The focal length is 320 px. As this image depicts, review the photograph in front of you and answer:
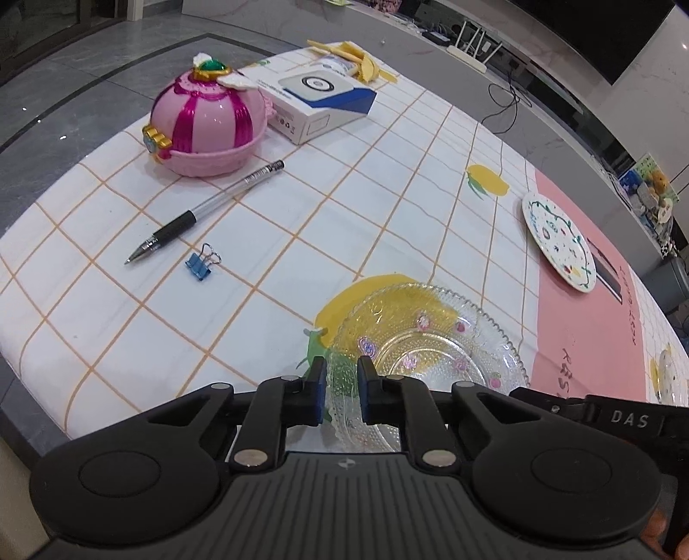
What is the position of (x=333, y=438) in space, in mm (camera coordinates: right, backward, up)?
(-6, -155, -78)

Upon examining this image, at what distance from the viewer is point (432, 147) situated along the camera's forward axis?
327mm

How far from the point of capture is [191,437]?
6.3 centimetres

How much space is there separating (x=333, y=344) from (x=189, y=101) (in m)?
0.17

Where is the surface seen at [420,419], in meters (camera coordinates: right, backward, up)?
(0.019, -0.077, -0.034)

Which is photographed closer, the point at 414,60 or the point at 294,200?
the point at 294,200

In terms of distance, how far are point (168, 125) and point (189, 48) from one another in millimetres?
1409

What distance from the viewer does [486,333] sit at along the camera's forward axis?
0.20 metres

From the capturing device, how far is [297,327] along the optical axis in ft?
0.59

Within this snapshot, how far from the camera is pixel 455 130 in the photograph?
1.233ft

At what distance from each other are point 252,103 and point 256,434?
0.20 meters

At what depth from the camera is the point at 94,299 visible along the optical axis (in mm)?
144

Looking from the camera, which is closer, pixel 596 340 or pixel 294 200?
pixel 294 200

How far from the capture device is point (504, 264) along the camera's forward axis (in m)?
0.27

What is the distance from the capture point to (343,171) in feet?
0.84

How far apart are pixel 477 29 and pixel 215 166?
1.53m

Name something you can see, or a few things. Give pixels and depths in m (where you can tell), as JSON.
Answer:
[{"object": "checked lemon-print cloth", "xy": [388, 181], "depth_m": 0.270}, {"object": "glass plate", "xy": [431, 340]}]

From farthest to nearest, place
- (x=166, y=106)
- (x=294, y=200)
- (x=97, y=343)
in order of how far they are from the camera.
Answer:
1. (x=294, y=200)
2. (x=166, y=106)
3. (x=97, y=343)
